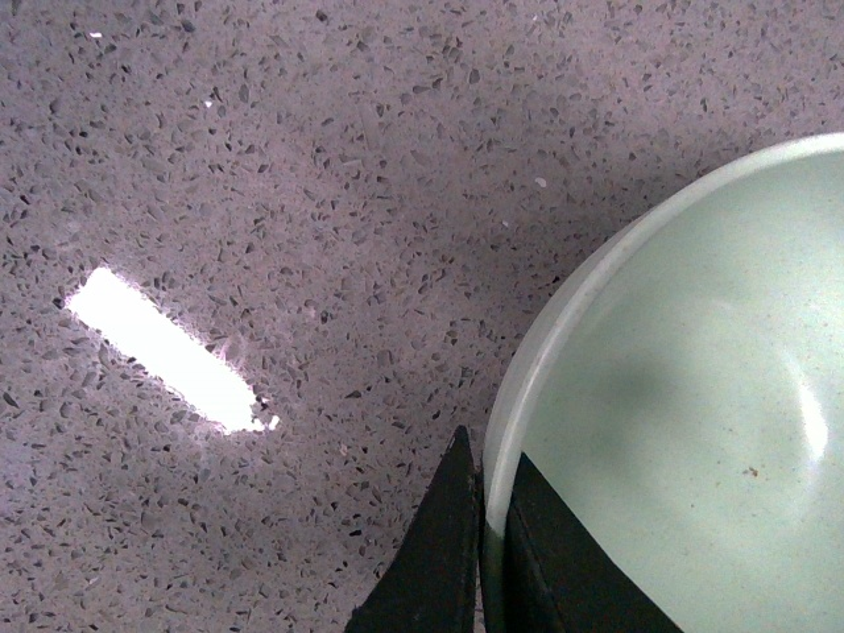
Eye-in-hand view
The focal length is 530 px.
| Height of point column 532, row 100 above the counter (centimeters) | 0.0 |
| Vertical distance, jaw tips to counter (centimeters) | 3.4 |
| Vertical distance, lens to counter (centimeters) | 13.0 |
